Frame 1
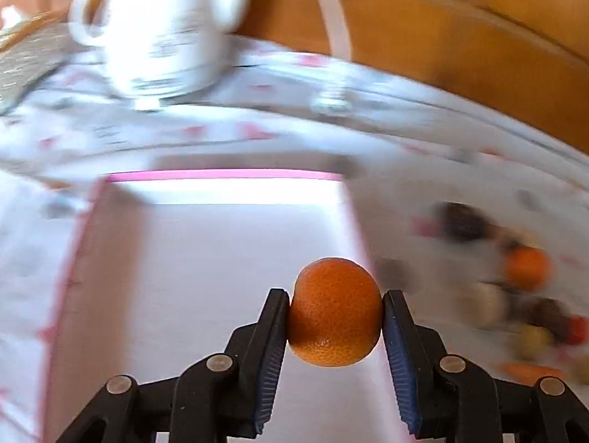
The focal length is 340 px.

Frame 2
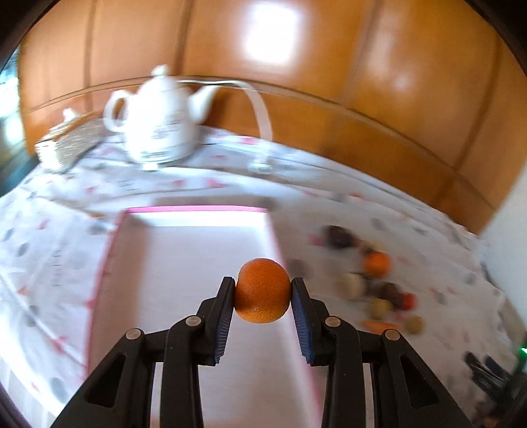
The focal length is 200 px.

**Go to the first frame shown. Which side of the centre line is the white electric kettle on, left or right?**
left

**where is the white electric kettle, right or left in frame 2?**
left

